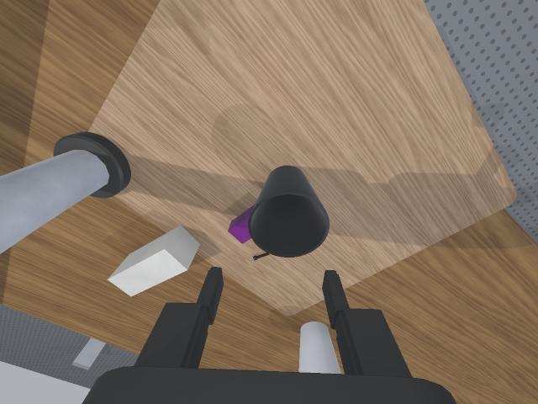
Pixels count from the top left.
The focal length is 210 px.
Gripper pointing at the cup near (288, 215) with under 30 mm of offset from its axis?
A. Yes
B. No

B

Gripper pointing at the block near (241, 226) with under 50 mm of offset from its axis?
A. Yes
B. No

B

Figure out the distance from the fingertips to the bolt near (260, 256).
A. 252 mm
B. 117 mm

A

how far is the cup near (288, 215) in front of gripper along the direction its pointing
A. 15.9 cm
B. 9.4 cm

A

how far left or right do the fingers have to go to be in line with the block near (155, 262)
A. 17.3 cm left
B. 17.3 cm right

A

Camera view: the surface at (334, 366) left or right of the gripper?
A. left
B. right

B

